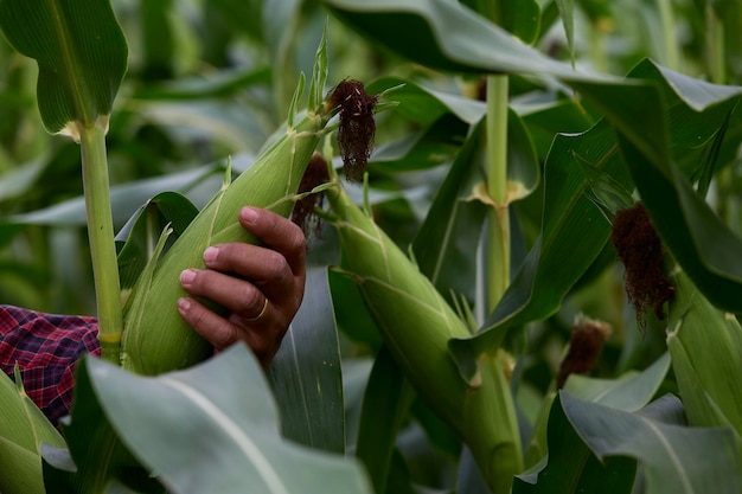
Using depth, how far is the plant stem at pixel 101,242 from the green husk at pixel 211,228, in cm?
about 6.4 cm
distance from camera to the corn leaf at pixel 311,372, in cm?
about 106.1 cm
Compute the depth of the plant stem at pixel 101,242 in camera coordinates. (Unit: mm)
about 943 mm
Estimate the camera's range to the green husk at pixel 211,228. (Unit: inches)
about 37.4 in
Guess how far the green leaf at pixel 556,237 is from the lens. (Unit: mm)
about 1057 mm
